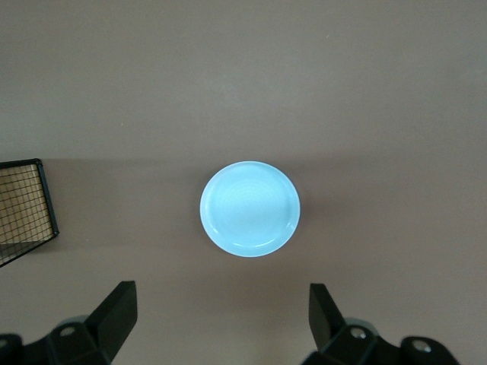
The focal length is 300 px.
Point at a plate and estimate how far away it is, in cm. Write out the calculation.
Position in the image: (249, 204)
Edge pixels: (200, 209), (300, 209)
Size in pixels = 300 − 200 = 100 px
Real size ≈ 18.5 cm
Depth = focal length × real size ÷ size in pixels = 300 × 18.5 ÷ 100 = 55.5 cm
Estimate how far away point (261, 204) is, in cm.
55.7
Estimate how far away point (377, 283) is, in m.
0.579
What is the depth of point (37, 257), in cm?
60.0
